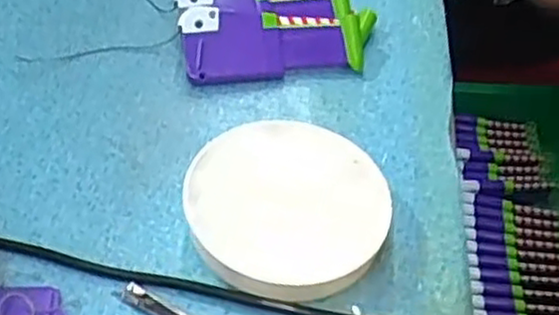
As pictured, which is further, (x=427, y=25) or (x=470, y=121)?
(x=470, y=121)

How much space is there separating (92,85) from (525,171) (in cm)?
50.0

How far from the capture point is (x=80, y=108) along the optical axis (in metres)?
0.458

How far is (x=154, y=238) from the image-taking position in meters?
0.403

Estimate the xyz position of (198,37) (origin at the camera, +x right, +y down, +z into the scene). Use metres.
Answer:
(-0.053, -0.079, 0.474)

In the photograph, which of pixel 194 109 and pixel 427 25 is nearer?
pixel 194 109

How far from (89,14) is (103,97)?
87mm

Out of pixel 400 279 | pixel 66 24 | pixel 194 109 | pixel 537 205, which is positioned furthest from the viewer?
pixel 537 205

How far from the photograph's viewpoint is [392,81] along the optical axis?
1.612ft

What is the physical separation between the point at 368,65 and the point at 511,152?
36.5cm

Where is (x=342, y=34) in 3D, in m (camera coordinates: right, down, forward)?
(0.042, -0.083, 0.491)

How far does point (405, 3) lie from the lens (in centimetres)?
54.3

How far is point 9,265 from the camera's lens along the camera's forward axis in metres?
0.381

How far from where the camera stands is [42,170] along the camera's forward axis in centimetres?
42.8

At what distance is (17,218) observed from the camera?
15.97 inches

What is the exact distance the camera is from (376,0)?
1.792 feet

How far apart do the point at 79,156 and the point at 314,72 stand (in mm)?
162

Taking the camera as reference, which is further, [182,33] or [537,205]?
[537,205]

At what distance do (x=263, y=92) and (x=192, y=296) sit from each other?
0.155 metres

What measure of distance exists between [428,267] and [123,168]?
0.182 meters

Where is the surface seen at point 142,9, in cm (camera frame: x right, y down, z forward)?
(-10.0, -10.9, 52.5)

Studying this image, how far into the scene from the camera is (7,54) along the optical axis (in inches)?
19.01

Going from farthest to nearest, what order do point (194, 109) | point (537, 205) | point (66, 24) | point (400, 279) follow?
point (537, 205) → point (66, 24) → point (194, 109) → point (400, 279)
